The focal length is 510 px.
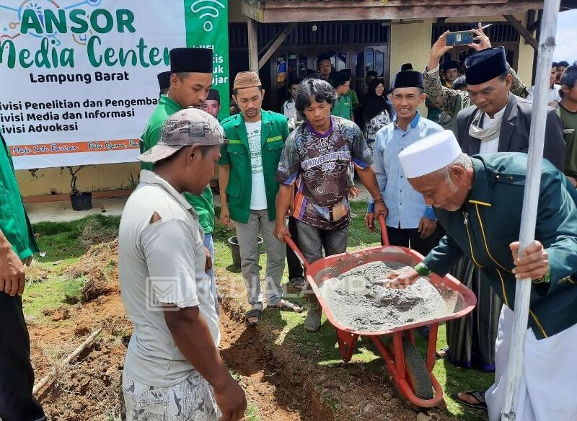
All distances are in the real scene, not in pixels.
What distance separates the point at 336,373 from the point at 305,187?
1.46 m

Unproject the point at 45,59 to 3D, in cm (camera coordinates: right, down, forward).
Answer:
(-333, -207, 691)

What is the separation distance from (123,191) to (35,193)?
1333 millimetres

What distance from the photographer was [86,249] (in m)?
6.42

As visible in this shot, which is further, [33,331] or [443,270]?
[33,331]

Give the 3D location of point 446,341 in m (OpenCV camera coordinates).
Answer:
(1.20, 0.99, 3.83)

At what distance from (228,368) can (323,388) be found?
933mm

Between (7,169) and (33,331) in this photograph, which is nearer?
(7,169)

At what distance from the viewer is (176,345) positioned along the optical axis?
1910mm

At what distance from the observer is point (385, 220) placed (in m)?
4.06

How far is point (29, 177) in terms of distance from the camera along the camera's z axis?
7.95 metres

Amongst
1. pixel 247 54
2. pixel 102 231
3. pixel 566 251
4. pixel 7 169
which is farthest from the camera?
pixel 247 54

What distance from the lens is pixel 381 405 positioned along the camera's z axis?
3.10 meters

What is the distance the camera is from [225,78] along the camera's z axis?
292 inches

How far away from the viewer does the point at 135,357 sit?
1984 mm

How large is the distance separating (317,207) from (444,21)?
6.73 m

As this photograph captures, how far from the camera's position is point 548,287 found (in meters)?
2.04

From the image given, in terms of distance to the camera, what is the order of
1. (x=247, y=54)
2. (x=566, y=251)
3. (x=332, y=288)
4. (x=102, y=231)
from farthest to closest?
(x=247, y=54), (x=102, y=231), (x=332, y=288), (x=566, y=251)

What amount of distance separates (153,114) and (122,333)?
203 centimetres

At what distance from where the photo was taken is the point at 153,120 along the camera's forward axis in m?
3.06

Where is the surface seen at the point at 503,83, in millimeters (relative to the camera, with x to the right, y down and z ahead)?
(1382, -815, 3256)

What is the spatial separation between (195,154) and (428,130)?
8.05 ft

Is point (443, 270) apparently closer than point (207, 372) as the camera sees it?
No
